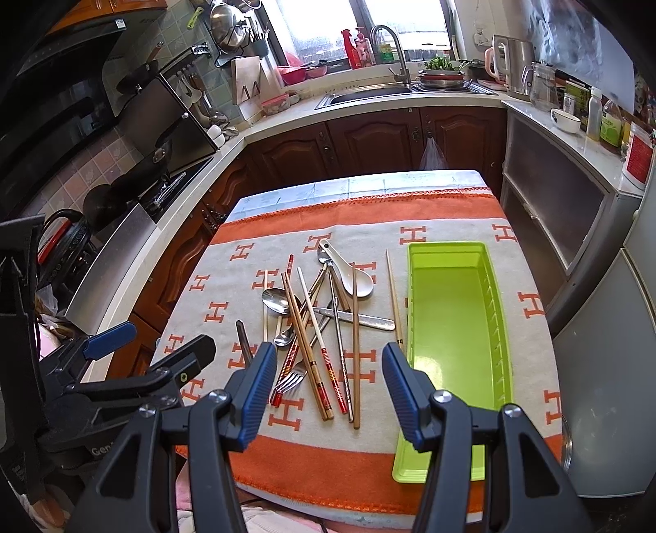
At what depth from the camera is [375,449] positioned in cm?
22.9

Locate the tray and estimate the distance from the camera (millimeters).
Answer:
(447, 320), 300 millimeters

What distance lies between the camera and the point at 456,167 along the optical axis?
0.891m

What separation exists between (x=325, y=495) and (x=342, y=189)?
0.586 metres

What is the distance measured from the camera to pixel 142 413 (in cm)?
6.2

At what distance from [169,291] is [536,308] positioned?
771 millimetres

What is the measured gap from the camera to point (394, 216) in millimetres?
453

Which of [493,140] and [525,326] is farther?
[493,140]

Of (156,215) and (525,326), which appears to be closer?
(525,326)

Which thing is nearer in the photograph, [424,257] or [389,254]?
[424,257]

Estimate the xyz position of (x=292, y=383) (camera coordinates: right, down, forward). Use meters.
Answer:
(-0.046, 0.130, 0.303)

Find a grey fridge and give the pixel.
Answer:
(607,369)

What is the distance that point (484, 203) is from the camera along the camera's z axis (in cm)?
41.4

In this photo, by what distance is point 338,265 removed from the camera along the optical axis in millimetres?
393

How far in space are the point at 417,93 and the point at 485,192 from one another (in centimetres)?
61.9

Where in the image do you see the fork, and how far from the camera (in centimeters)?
(289, 381), 30.6 centimeters

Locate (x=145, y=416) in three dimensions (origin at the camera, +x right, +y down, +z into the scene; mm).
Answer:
(-64, 47, 61)

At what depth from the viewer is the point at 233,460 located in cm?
25.0

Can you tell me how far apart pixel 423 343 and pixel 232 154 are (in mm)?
904

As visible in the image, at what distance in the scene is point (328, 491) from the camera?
0.207 meters
